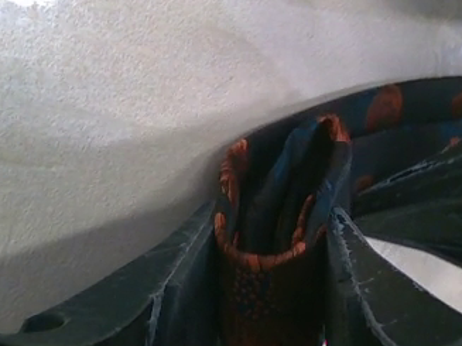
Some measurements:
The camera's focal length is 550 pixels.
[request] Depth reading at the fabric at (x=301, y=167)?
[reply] around 16.0 cm
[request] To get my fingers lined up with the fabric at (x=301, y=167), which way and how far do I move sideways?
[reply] 0.8 cm to the right
